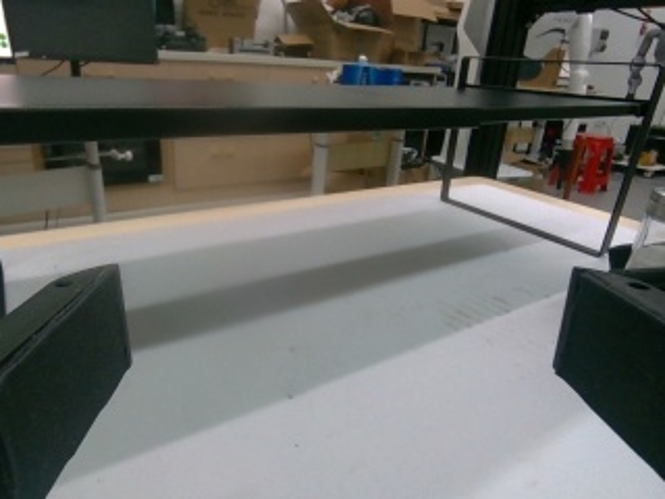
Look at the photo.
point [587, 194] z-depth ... 314.4 cm
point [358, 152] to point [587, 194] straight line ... 178.9 cm
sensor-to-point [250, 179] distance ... 240.2 cm
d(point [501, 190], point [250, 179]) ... 193.9 cm
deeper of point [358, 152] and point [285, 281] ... Point [358, 152]
